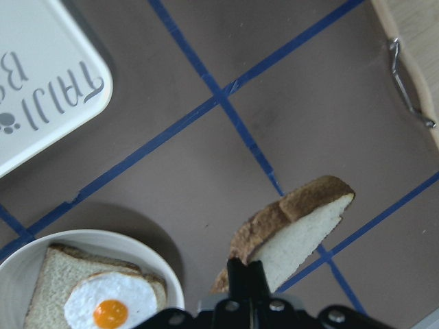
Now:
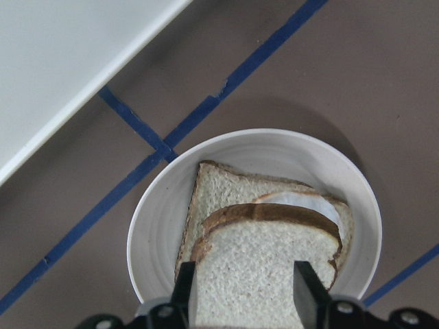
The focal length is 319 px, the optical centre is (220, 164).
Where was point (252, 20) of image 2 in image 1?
[99, 156]
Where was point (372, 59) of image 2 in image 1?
[183, 188]
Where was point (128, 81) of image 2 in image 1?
[2, 187]
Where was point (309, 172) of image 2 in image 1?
[136, 258]
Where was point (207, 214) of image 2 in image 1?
[51, 284]
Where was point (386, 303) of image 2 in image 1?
out of view
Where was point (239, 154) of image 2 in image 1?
[85, 242]
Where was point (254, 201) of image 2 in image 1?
[88, 277]
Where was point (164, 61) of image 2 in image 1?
[31, 176]
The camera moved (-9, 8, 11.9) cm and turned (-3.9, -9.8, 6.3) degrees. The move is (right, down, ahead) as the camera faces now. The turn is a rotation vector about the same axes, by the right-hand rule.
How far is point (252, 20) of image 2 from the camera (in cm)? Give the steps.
Match in image 1: (99, 156)
Lens distortion: small
With the camera's turn undone = (99, 156) rotated by (3.9, 9.8, -6.3) degrees = (157, 145)
Disparity in y = 145 − 20 = 125 px
Pixels from centre = 145 − 164 = -19 px
Depth = (focal length × move down − pixels from centre × move ahead) / disparity = (319 × 8 − (-19) × 11.9) / 125 = (2552 − (-226.1)) / 125 = 2778.1 / 125 = 22.2 cm
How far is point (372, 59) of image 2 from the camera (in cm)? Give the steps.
Match in image 1: (183, 188)
Lens distortion: small
With the camera's turn undone = (183, 188) rotated by (3.9, 9.8, -6.3) degrees = (239, 167)
Disparity in x = 239 − 372 = -133 px
Pixels from centre = 239 − 220 = 19 px
Depth = (focal length × move right − pixels from centre × move ahead) / disparity = (319 × (-9) − 19 × 11.9) / (-133) = (-2871 − 226.1) / (-133) = -3097.1 / (-133) = 23.3 cm
